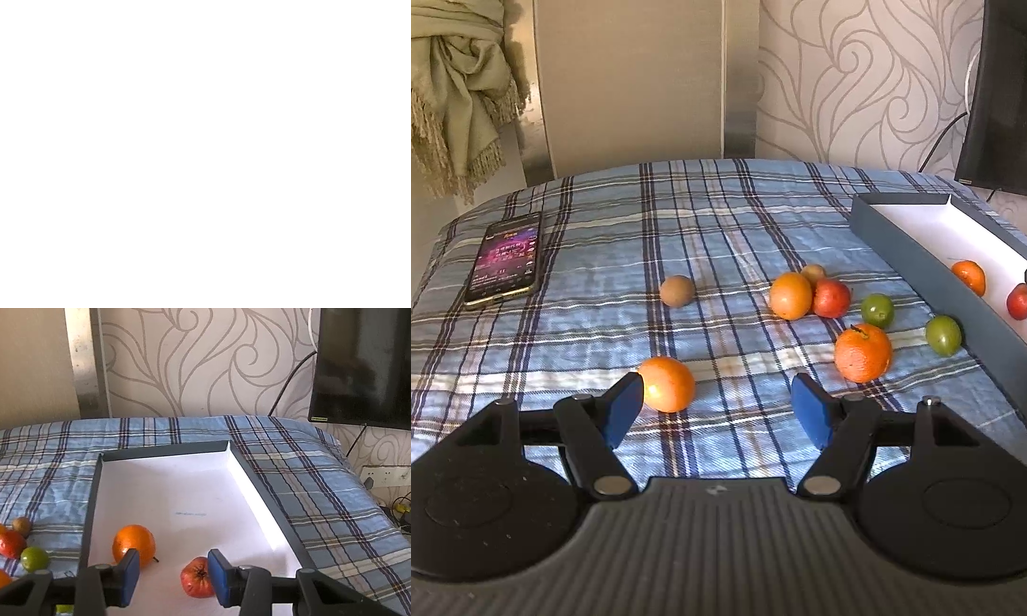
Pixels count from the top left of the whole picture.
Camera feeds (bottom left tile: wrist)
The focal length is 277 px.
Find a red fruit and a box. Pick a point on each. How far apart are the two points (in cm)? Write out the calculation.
Red fruit: at (196, 582), depth ≈ 19.2 cm
Box: at (265, 497), depth ≈ 27.0 cm
Difference across the image ≈ 9.7 cm
Depth difference = 27.0 - 19.2 = 7.8 cm
Straight-line distance = √(difference across the image² + depth difference²) = √(9.7² + 7.8²) = 12.4 cm
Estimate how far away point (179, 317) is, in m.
0.497
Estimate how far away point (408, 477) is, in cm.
73.9
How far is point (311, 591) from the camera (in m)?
0.071
